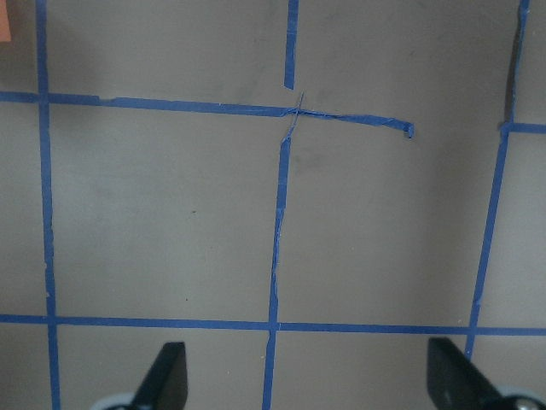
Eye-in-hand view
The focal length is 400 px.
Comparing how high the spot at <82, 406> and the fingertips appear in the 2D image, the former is lower.
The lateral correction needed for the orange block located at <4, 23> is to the left.
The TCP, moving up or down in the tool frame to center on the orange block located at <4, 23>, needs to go 8 inches up.
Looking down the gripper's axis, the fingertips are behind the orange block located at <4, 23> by 9 inches.
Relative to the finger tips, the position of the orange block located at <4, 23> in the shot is higher.
